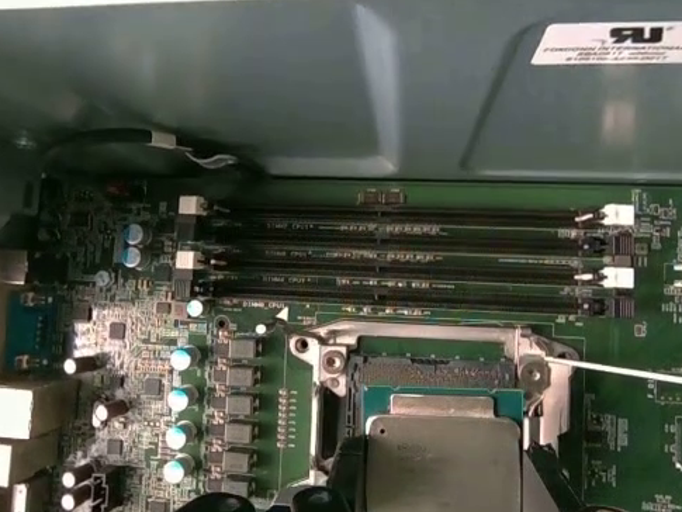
**Question:** Please tell me whether the thin lever rod at pixel 641,376 or the cpu at pixel 445,478 is farther from the camera.
A: the thin lever rod
B: the cpu
**Answer:** A

**Question:** If I'm looking through this camera, how far away is the surface at 170,65?
A: 0.056 m
B: 0.540 m
C: 0.253 m
D: 0.119 m
**Answer:** D

**Question:** Distance of the cpu at pixel 445,478 relative to the thin lever rod at pixel 641,376?
A: 0.633 m
B: 0.324 m
C: 0.165 m
D: 0.085 m
**Answer:** D

